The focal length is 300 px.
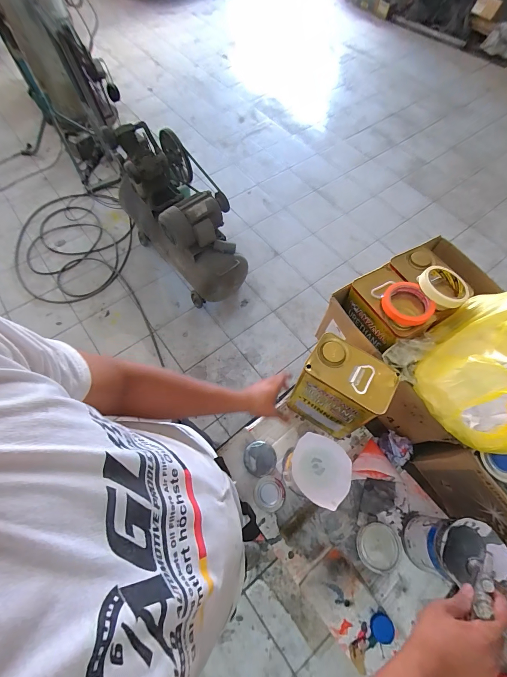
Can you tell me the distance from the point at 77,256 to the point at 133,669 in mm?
1977

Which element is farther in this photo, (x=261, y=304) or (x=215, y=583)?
(x=261, y=304)

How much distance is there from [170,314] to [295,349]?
747 millimetres

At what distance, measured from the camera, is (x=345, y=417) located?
0.625 metres

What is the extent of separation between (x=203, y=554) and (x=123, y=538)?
0.376 feet

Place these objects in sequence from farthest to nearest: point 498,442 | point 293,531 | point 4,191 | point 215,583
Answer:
point 4,191
point 293,531
point 498,442
point 215,583

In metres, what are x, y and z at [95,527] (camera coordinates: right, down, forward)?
(-0.119, 0.143, 0.225)

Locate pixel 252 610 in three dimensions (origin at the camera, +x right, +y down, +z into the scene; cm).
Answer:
(-0.5, 104.9, 115.0)

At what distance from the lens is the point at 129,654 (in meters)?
0.195

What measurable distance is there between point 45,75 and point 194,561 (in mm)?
2271

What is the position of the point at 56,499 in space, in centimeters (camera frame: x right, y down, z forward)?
(-13.7, 11.1, 20.7)

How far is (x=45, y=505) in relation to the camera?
0.199 meters

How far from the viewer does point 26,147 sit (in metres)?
1.982

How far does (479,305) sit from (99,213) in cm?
206.3

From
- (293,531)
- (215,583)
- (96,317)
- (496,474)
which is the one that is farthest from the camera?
(96,317)

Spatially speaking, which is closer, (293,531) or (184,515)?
(184,515)

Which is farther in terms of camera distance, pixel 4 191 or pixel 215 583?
pixel 4 191

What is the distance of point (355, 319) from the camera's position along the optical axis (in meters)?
0.704

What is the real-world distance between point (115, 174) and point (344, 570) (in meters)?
2.302

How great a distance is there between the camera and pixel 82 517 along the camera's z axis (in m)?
0.218

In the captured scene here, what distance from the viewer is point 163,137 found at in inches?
49.51

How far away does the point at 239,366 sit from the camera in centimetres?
158.2

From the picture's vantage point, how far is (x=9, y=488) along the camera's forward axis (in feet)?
0.615
